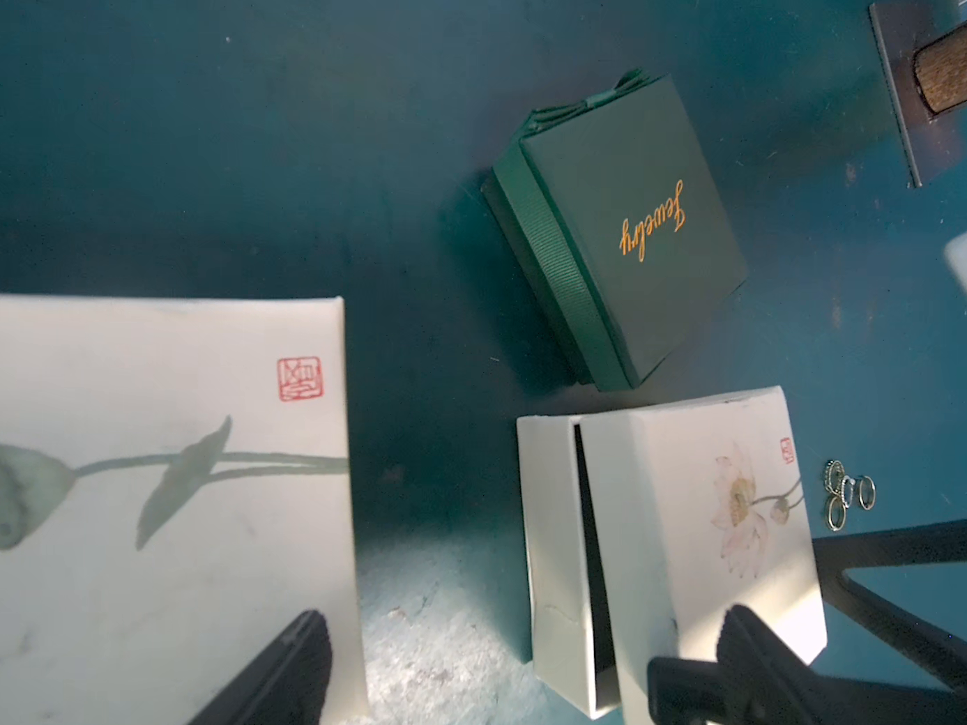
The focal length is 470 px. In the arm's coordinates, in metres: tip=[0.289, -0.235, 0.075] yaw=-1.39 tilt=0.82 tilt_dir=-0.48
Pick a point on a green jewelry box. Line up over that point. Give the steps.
Green jewelry box: pixel (599, 192)
Spot straight below the gripper: (418, 540)
Error right in the image ≈ 0.045 m
Error up in the image ≈ 0.104 m
Image right, in the arm's axes = (cos(yaw), sin(yaw)) = (cos(-1.39), sin(-1.39)) = (0.180, -0.984)
Image up, in the arm's axes = (-sin(yaw), cos(yaw)) = (0.984, 0.180)
Move = error right · image right + error up · image up = 0.045 · (0.180, -0.984) + 0.104 · (0.984, 0.180) = (0.110, -0.026) m
New position = tip + move = (0.289, -0.235) + (0.110, -0.026) = (0.399, -0.261) m
Distance to move = √(0.110² + (-0.026)²) = 0.113 m
Lined up before the move (within 0.02 m)? 0.113 ≥ 0.02, so no
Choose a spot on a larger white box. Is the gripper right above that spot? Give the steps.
Larger white box: pixel (107, 492)
Spot straight below the gripper: (418, 540)
Error right in the image ≈ -0.071 m
Error up in the image ≈ 0.024 m
Image right, in the arm's axes = (cos(yaw), sin(yaw)) = (cos(-1.39), sin(-1.39)) = (0.180, -0.984)
Image up, in the arm's axes = (-sin(yaw), cos(yaw)) = (0.984, 0.180)
Move = error right · image right + error up · image up = -0.071 · (0.180, -0.984) + 0.024 · (0.984, 0.180) = (0.011, 0.074) m
New position = tip + move = (0.289, -0.235) + (0.011, 0.074) = (0.300, -0.161) m
Distance to move = √(0.011² + 0.074²) = 0.075 m
Lined up (within 0.02 m)? 0.075 ≥ 0.02, so no
